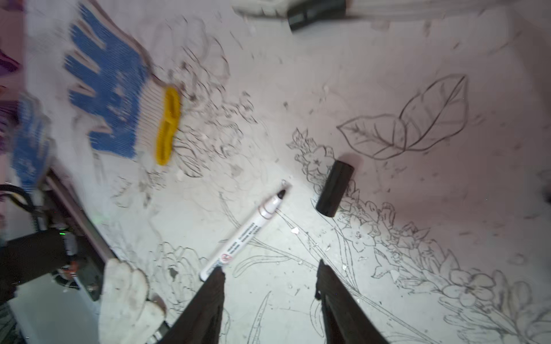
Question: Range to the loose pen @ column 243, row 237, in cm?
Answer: approx. 15.8 cm

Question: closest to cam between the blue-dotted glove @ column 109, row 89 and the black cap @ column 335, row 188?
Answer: the black cap

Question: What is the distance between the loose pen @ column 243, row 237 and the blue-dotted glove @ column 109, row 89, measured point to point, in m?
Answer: approx. 0.225 m

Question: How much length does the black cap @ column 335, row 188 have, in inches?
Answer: approx. 1.4 in

